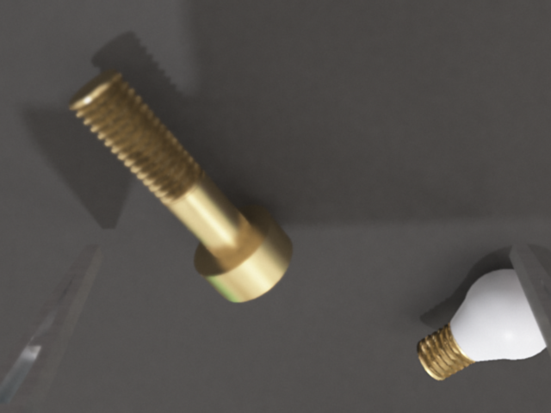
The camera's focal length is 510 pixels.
[request] what is distance of the bolt to the camera
[A] 7.0 inches
[B] 2.7 inches
[C] 11.5 inches
[D] 4.3 inches
[reply] [D] 4.3 inches
[request] If the hand keeps moving straight where it points, how far until the fingertips are level with pixel [332, 64]?
[reply] 0.5 inches
[request] How much reach is still needed along the approach axis to get level with pixel [60, 15]?
[reply] 0.4 inches
[request] How much more must the gripper move forward for its fingers to be level with pixel [102, 5]?
[reply] 0.4 inches
[request] How far is the fingertip position from the bulb?
[A] 1.4 inches
[B] 2.2 inches
[C] 0.6 inches
[D] 0.9 inches
[reply] [B] 2.2 inches
[request] what's the side-to-side gap from the fingers to the bolt
[A] 1.0 inches to the left
[B] 1.0 inches to the right
[reply] [A] 1.0 inches to the left
[request] Sideways, where's pixel [102, 5] compared to the fingertips?
[A] 1.6 inches to the left
[B] 1.6 inches to the right
[reply] [A] 1.6 inches to the left
